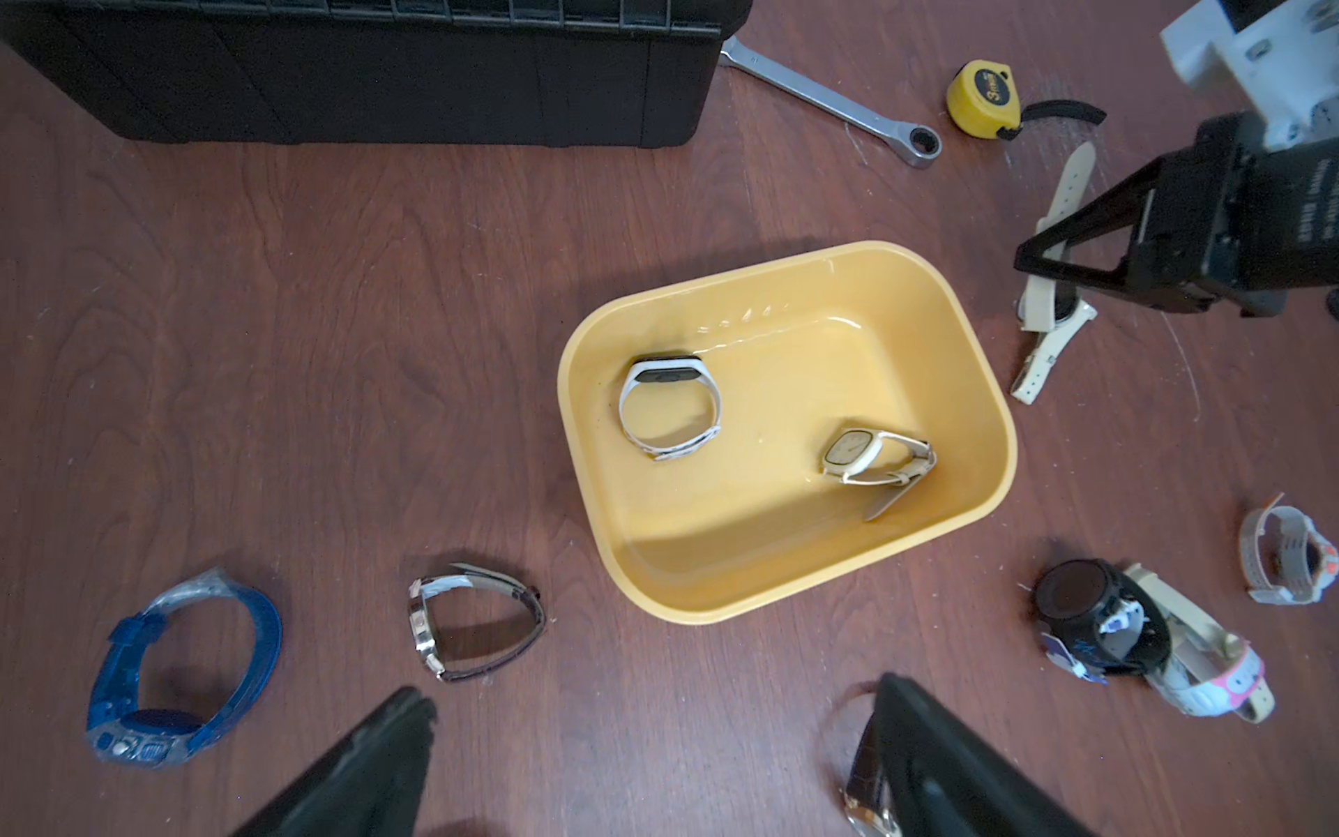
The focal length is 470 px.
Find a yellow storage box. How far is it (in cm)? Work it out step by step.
Location: (579, 448)
Edge pixels: (738, 269), (834, 577)
Apparent span = sqrt((834 - 738)**2 + (577 - 269)**2) = 323 px
Real span ~ 16.7 cm
Depth = focal length * real span / apparent span = 470 * 16.7 / 323 = 24.3 cm
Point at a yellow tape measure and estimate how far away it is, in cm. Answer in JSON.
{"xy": [978, 98], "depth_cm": 38.3}
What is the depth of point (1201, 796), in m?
0.294
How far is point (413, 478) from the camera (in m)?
0.279
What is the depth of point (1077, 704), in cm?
29.9
